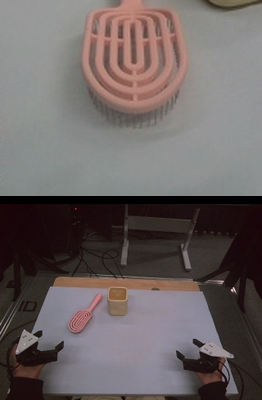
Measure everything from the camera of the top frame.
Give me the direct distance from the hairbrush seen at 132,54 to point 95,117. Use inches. 2.1 in
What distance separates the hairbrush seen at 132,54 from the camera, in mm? 240 mm
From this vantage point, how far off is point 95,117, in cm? 23.4 cm
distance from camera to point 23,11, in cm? 32.4 cm
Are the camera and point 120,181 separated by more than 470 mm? no
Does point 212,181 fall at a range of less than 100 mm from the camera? no
